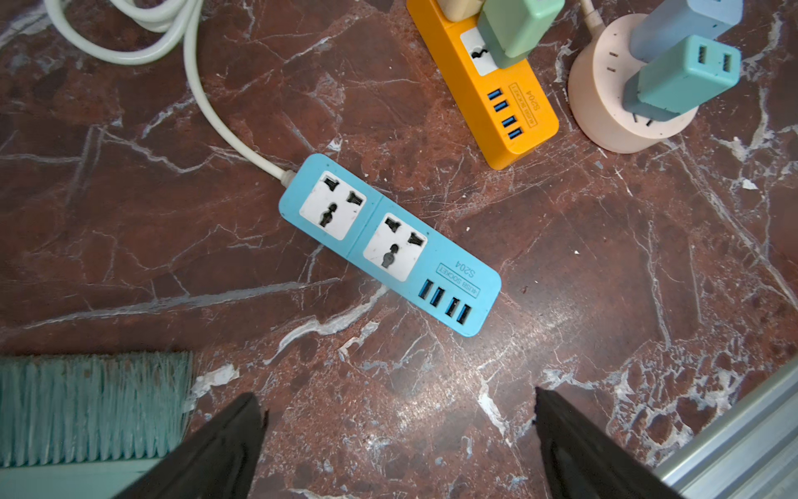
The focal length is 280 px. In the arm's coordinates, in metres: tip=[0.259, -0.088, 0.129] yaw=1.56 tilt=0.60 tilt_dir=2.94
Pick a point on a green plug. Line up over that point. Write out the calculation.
Green plug: pixel (514, 30)
Going straight down, the gripper lands at: (377, 338)
Gap right in the picture ≈ 0.085 m
Gap up in the picture ≈ 0.191 m
Picture right, in the arm's axes = (cos(yaw), sin(yaw)) = (cos(1.56), sin(1.56)) = (0.011, 1.000)
Picture up, in the arm's axes = (-sin(yaw), cos(yaw)) = (-1.000, 0.011)
Move = gap right × picture right + gap up × picture up = 0.085 × (0.011, 1.000) + 0.191 × (-1.000, 0.011) = (-0.190, 0.087) m
Goal = tip + move = (0.259, -0.088) + (-0.190, 0.087) = (0.069, -0.001) m
Length of the move = √((-0.190)² + 0.087²) = 0.209 m
Lined up before the move (within 0.02 m)? 0.209 ≥ 0.02, so no
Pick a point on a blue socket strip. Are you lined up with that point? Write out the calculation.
Blue socket strip: pixel (388, 242)
Going straight down, the gripper lands at: (377, 338)
Gap right in the picture ≈ 0.005 m
Gap up in the picture ≈ 0.065 m
Picture right, in the arm's axes = (cos(yaw), sin(yaw)) = (cos(1.56), sin(1.56)) = (0.011, 1.000)
Picture up, in the arm's axes = (-sin(yaw), cos(yaw)) = (-1.000, 0.011)
Move = gap right × picture right + gap up × picture up = 0.005 × (0.011, 1.000) + 0.065 × (-1.000, 0.011) = (-0.065, 0.006) m
Goal = tip + move = (0.259, -0.088) + (-0.065, 0.006) = (0.194, -0.082) m
Length of the move = √((-0.065)² + 0.006²) = 0.065 m
Lined up (within 0.02 m)? 0.065 ≥ 0.02, so no
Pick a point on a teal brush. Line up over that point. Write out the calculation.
Teal brush: pixel (90, 406)
Going straight down, the gripper lands at: (377, 338)
Gap right in the picture ≈ -0.185 m
Gap up in the picture ≈ -0.033 m
Picture right, in the arm's axes = (cos(yaw), sin(yaw)) = (cos(1.56), sin(1.56)) = (0.011, 1.000)
Picture up, in the arm's axes = (-sin(yaw), cos(yaw)) = (-1.000, 0.011)
Move = gap right × picture right + gap up × picture up = -0.185 × (0.011, 1.000) + (-0.033) × (-1.000, 0.011) = (0.031, -0.185) m
Goal = tip + move = (0.259, -0.088) + (0.031, -0.185) = (0.290, -0.273) m
Length of the move = √(0.031² + (-0.185)²) = 0.188 m
Lined up before the move (within 0.02 m)? 0.188 ≥ 0.02, so no
